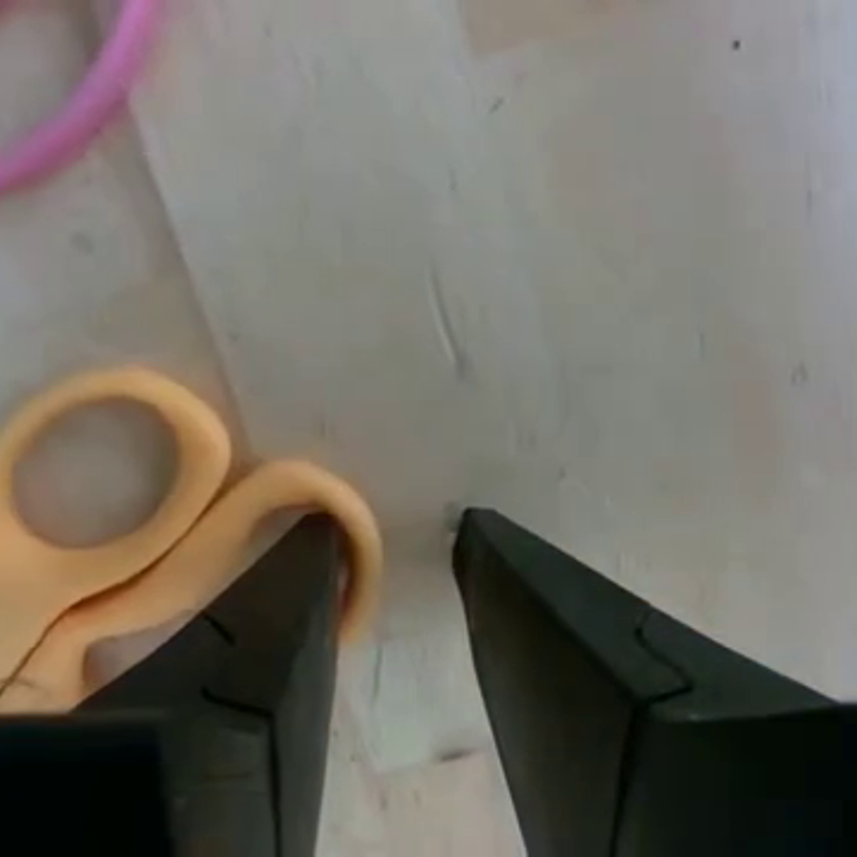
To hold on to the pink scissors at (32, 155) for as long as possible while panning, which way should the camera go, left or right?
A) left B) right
A
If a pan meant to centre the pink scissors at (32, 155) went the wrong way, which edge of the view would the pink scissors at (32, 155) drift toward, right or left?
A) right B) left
B
